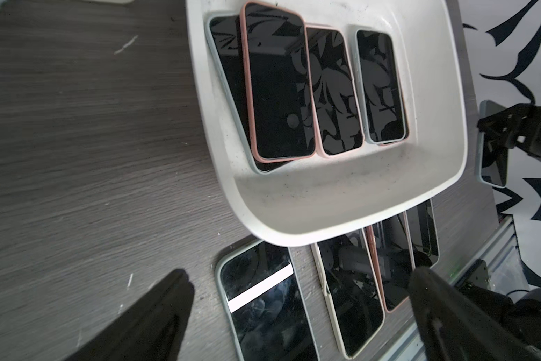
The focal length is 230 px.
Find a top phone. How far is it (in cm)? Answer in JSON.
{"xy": [280, 98], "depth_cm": 23.6}
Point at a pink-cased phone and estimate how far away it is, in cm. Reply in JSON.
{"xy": [242, 14], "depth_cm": 22.2}
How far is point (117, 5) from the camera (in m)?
0.187
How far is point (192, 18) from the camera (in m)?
0.143
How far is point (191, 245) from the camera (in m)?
0.201
